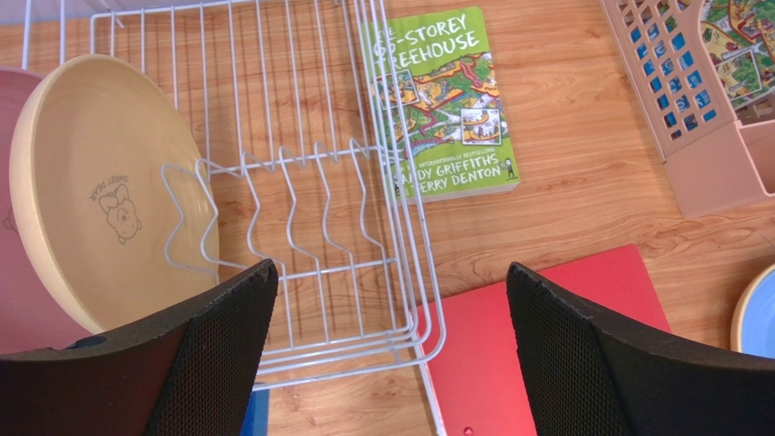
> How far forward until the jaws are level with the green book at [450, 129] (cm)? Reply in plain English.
The forward distance from the fingertips along the gripper's axis to the green book at [450, 129] is 23.8 centimetres.
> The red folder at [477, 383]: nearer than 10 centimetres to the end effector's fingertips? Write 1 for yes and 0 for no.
0
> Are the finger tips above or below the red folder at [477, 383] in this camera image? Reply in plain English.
The finger tips appear above the red folder at [477, 383] in the camera image.
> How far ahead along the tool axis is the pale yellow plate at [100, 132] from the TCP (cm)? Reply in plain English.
To be level with the pale yellow plate at [100, 132], the gripper must still advance 12.9 centimetres.
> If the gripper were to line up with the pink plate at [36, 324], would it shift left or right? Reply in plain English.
Compared with the jaws, the pink plate at [36, 324] is off to the left.
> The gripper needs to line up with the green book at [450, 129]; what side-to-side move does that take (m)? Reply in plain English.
Measured sideways from the fingers, the position of the green book at [450, 129] is 0.056 metres right.
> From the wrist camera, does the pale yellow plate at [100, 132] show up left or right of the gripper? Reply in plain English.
The pale yellow plate at [100, 132] is positioned to the gripper's left.
